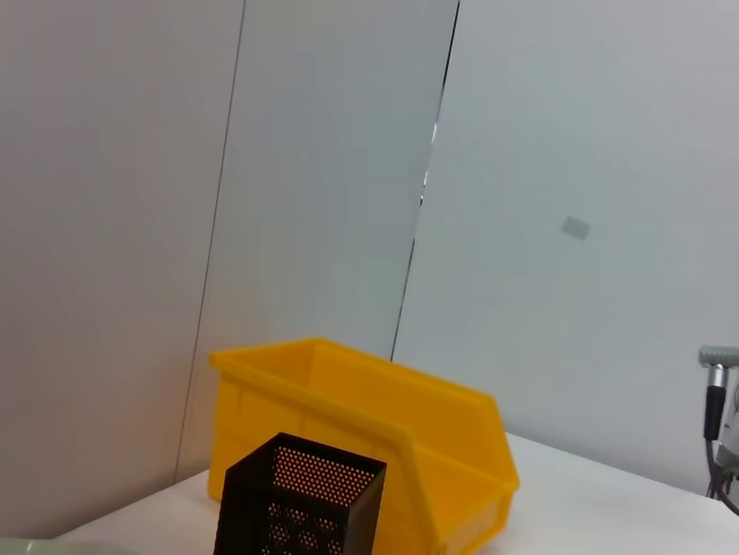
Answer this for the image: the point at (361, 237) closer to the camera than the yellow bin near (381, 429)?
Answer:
nope
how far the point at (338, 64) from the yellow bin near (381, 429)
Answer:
Straight-line distance, the point at (338, 64) to the yellow bin near (381, 429): 386 mm.
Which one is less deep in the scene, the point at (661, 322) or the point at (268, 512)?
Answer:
Depth-wise, of the point at (661, 322) and the point at (268, 512), the nearer is the point at (268, 512).
